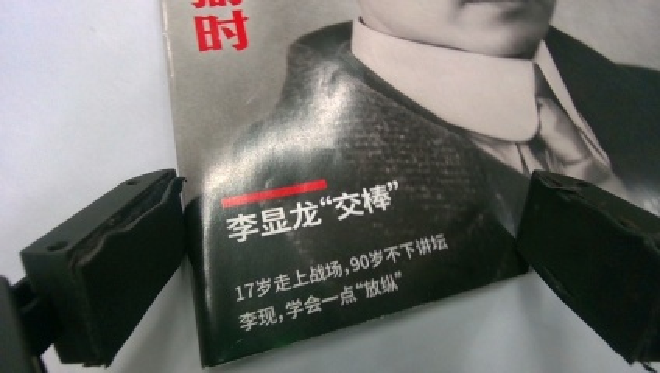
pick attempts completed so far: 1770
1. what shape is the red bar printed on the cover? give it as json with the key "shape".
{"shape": "rectangle"}
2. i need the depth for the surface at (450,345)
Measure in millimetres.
93
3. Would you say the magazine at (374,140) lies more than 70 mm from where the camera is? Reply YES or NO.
YES
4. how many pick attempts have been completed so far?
1770 pick attempts
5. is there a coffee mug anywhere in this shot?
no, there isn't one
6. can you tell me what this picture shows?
a glossy magazine with chinese text and a black-and-white portrait on its cover lies on a pale surface, with two black gripper fingers on either side.
